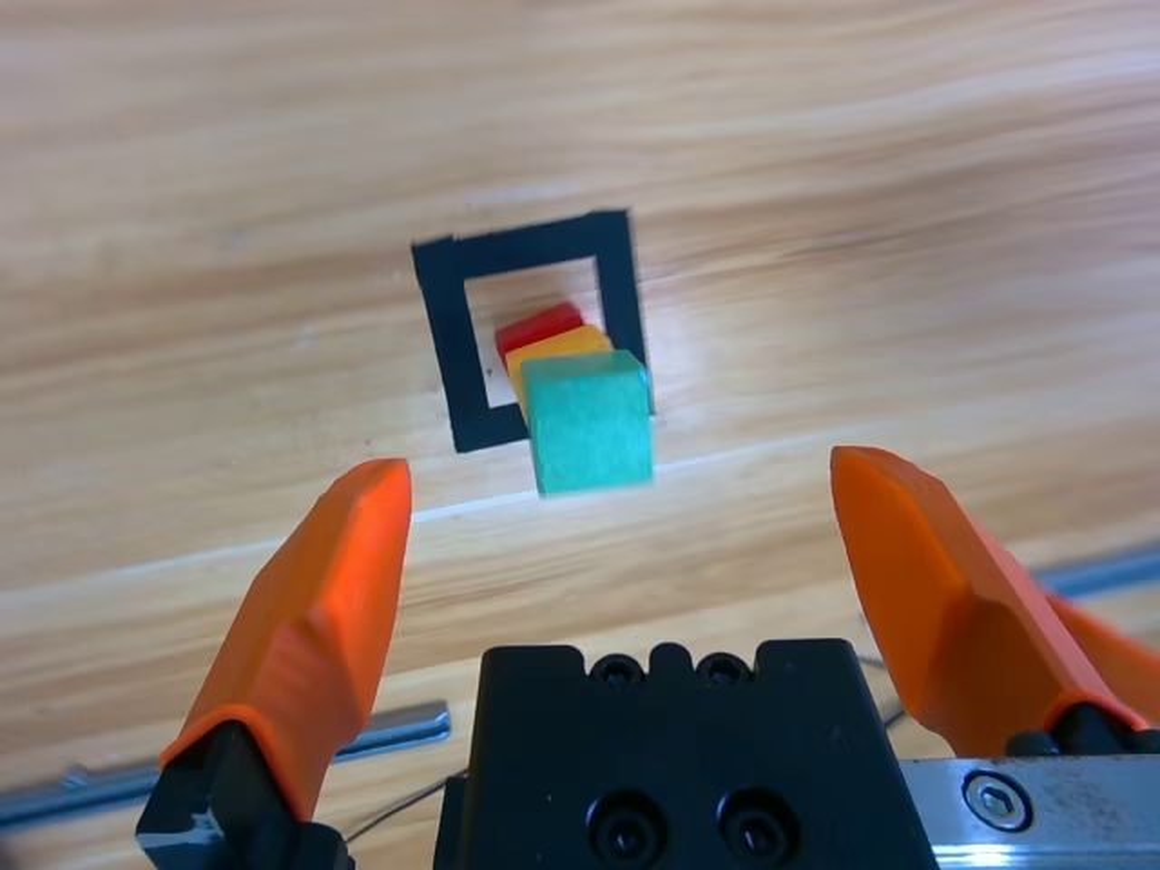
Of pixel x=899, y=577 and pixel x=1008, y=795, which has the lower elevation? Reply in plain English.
It's pixel x=899, y=577.
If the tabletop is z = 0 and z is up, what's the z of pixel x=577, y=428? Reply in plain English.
It's 120 mm up.
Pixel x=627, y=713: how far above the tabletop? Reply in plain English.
Its height is 286 mm.
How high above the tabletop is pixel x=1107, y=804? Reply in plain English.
It's 299 mm up.
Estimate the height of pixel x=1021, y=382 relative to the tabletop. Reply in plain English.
It's 0 mm up.
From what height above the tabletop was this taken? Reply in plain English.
The camera is at 346 mm.
